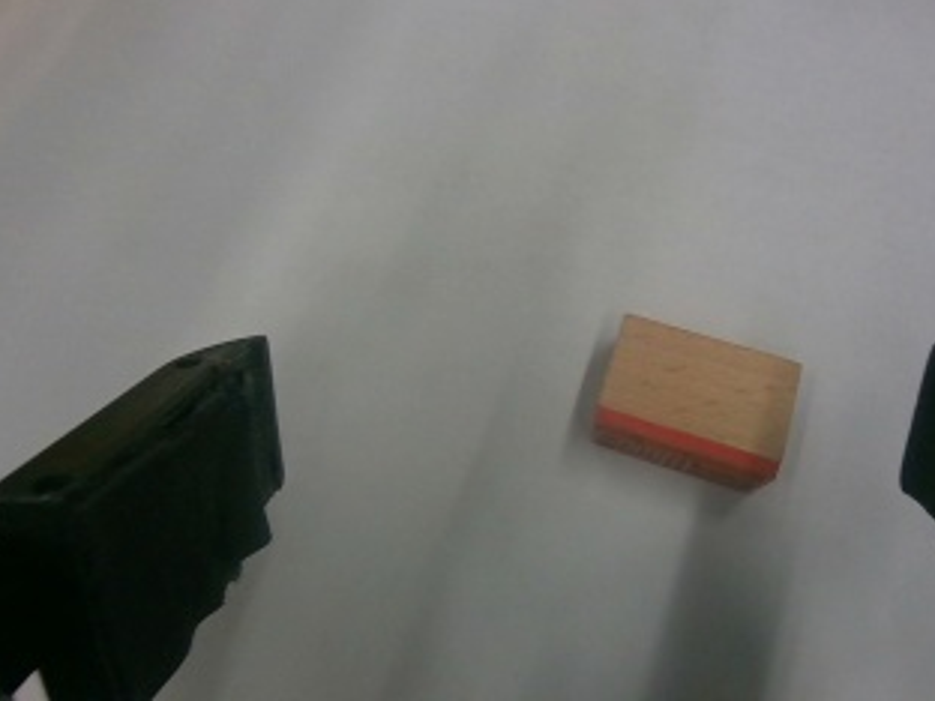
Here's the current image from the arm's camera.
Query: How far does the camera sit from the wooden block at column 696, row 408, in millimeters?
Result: 120mm
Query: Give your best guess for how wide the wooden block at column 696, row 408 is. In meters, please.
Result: 0.034m
